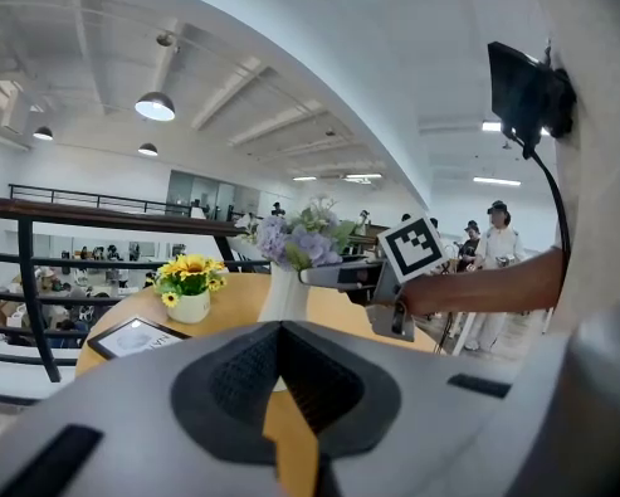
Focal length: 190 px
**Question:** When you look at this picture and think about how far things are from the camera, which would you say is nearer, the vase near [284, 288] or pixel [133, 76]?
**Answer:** the vase near [284, 288]

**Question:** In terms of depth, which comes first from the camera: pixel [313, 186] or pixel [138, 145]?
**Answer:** pixel [138, 145]

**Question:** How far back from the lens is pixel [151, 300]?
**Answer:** around 0.44 m

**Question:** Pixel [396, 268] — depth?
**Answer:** around 0.22 m

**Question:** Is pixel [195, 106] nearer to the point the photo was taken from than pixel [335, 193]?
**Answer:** yes

